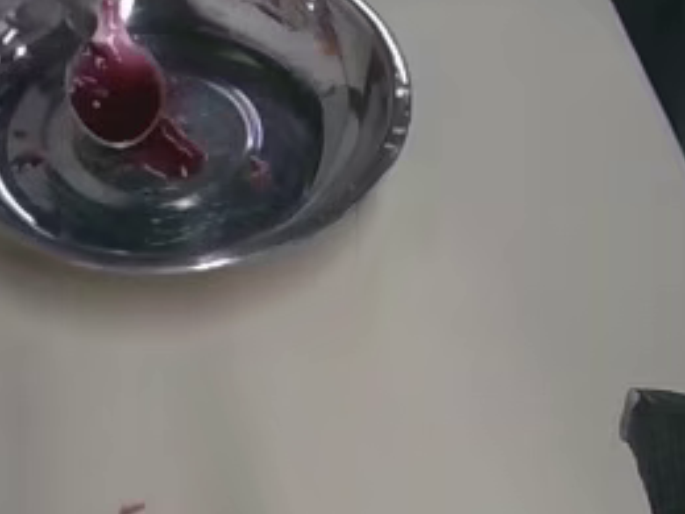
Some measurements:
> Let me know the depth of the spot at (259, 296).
28 centimetres
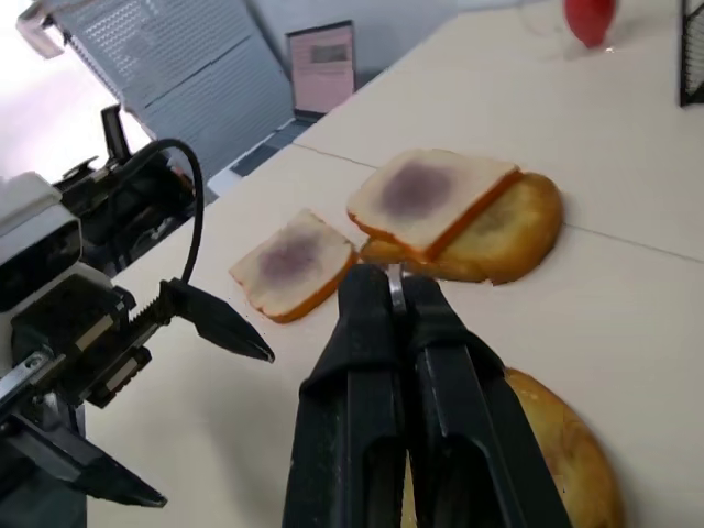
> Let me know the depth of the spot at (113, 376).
22 centimetres
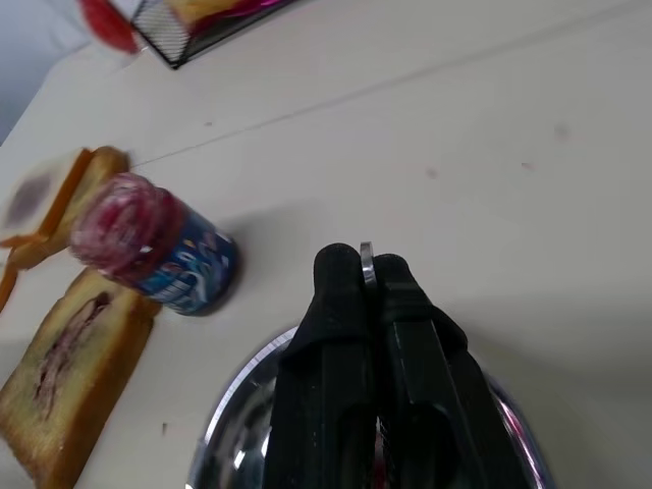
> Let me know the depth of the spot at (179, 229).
23 centimetres
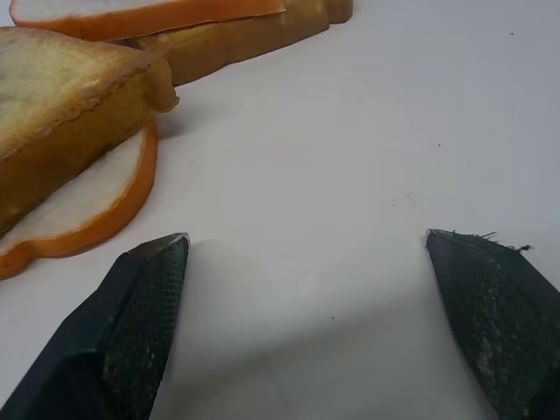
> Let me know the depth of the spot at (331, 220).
11 centimetres
